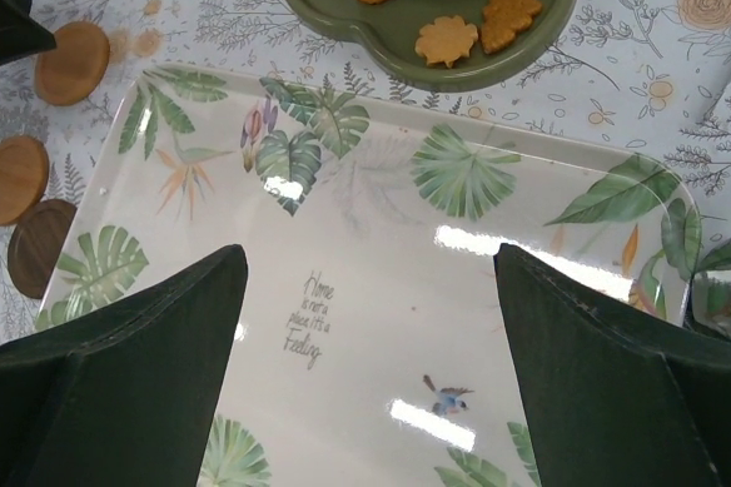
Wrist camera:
| the leaf-print tray at (369, 210) side-to-side offset from the gripper axis (meters; count right as positive) | -0.003 |
| lateral correction for the dark wooden coaster at (39, 235) | left |
| the leaf-print tray at (369, 210) forward distance from tips along the gripper's pointing direction (meters) | 0.130 |
| the dark wooden coaster at (39, 235) forward offset from fingertips along the gripper's pointing direction (meters) | 0.170 |
